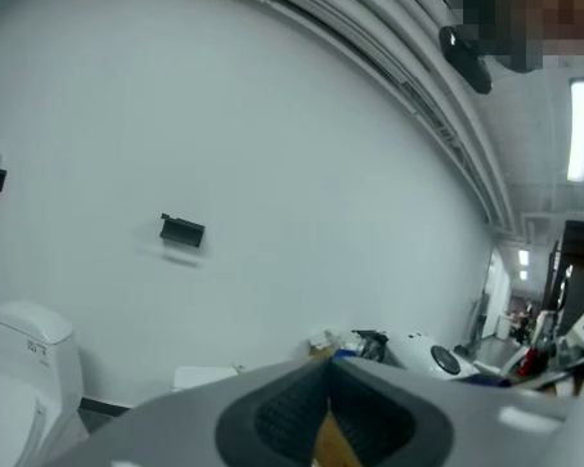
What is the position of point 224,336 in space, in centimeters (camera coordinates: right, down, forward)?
(-35.7, 50.8, 88.8)

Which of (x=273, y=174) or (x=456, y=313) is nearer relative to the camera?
(x=273, y=174)

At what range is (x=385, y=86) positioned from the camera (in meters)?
1.22

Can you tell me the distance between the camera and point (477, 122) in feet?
3.77

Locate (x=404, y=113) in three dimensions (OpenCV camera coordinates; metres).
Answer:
(0.921, -1.073, 1.402)

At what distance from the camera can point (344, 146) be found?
3.781 feet

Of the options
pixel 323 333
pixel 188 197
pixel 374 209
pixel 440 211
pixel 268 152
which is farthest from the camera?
pixel 440 211

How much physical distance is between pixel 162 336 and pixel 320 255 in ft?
3.02

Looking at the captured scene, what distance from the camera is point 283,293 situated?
39.66 inches

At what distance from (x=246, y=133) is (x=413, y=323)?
2.02 m

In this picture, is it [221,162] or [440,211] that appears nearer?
[221,162]

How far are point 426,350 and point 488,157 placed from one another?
201.3 centimetres

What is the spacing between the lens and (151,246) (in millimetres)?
786

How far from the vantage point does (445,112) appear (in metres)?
1.20

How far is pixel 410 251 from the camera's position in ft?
4.69

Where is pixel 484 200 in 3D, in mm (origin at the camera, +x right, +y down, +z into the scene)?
(2671, -586, 1976)

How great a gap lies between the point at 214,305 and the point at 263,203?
54.7 cm

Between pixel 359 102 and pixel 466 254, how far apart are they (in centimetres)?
236.0

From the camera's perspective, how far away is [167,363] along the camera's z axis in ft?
2.54

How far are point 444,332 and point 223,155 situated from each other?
9.637 feet

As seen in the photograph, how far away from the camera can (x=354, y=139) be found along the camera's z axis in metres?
1.18

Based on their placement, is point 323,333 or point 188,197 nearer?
point 188,197

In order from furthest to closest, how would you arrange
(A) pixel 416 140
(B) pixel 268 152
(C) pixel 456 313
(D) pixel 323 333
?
1. (C) pixel 456 313
2. (A) pixel 416 140
3. (D) pixel 323 333
4. (B) pixel 268 152
